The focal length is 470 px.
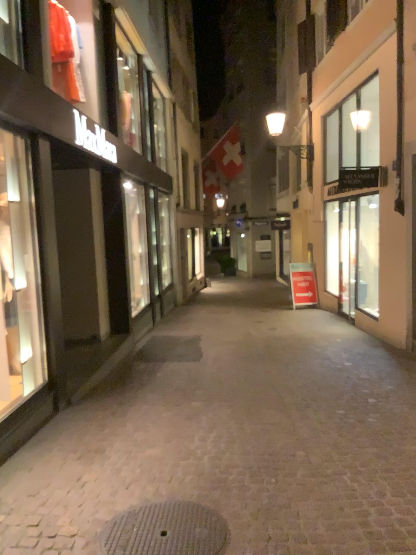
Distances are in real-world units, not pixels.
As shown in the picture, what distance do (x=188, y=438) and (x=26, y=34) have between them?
12.4 feet

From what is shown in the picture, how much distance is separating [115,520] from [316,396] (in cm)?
264

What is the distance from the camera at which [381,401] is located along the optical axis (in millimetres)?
4527

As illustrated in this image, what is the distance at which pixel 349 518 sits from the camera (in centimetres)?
269

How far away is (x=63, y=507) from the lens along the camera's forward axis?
2828 millimetres

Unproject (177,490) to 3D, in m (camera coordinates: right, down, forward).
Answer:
(-0.19, 1.41, 3.02)

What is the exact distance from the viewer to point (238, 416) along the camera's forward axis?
429cm

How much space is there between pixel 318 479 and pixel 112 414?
2056 mm

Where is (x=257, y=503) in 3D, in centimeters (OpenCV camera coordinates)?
(31, 142, 286)

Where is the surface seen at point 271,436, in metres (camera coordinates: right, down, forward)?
(0.53, 1.36, 3.85)

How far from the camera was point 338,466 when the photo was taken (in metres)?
3.30

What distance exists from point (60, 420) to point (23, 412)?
447 millimetres

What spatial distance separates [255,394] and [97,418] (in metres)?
1.64

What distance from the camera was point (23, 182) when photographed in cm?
410

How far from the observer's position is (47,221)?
14.4 feet

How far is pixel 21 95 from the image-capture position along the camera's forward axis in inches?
148

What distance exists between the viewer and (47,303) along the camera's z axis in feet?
14.6
